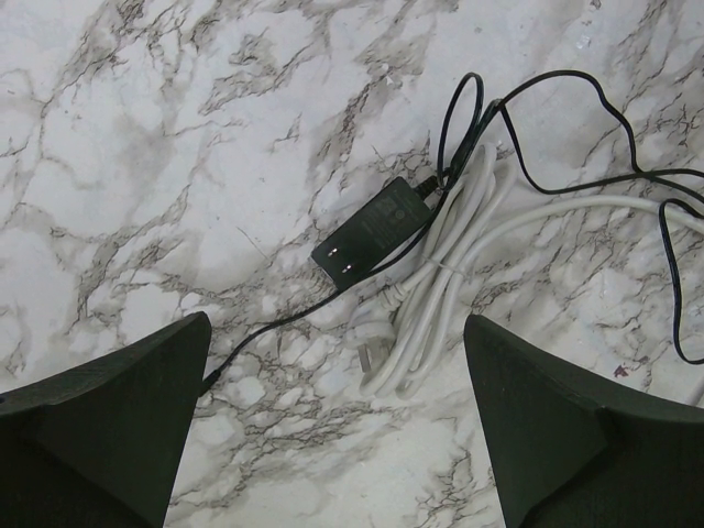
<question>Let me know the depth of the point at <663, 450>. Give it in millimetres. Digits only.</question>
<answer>54</answer>
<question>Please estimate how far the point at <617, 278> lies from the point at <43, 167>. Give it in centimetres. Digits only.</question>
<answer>43</answer>
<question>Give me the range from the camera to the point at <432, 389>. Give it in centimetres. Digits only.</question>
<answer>31</answer>
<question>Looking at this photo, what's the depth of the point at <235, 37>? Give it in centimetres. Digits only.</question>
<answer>30</answer>
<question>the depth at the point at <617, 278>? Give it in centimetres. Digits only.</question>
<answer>29</answer>
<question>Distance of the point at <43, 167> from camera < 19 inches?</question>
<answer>Yes</answer>
